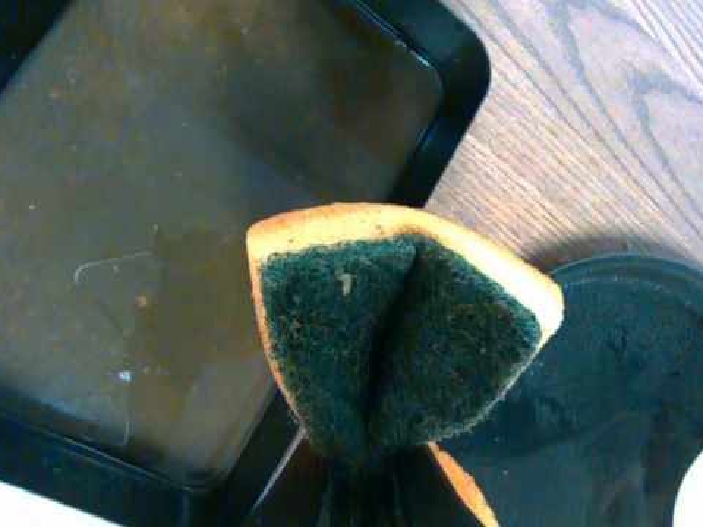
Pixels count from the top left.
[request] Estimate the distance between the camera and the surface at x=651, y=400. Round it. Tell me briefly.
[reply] Approximately 33 cm.
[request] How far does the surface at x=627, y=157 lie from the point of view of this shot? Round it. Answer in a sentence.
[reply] It's roughly 32 cm from the lens.
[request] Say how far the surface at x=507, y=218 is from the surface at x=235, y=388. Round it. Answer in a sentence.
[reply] My estimate is 19 cm.
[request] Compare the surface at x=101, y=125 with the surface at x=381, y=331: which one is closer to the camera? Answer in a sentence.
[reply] That's the surface at x=381, y=331.
